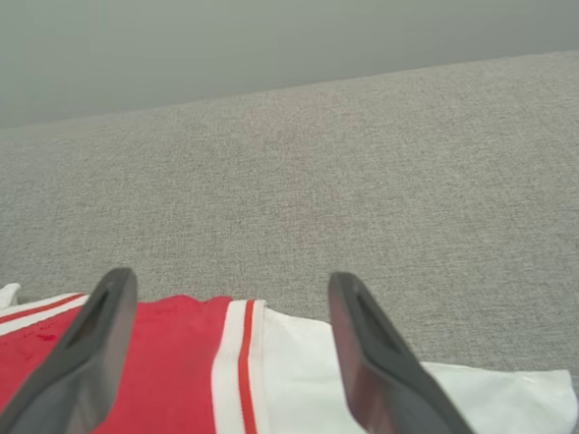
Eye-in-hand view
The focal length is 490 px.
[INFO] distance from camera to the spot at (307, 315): 218 mm.
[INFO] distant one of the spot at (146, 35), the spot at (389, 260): The spot at (146, 35).
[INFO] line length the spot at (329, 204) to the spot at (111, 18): 423 mm.
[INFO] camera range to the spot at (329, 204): 274 mm.
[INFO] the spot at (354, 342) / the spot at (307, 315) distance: 130 mm.
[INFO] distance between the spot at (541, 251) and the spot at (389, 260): 68 mm.
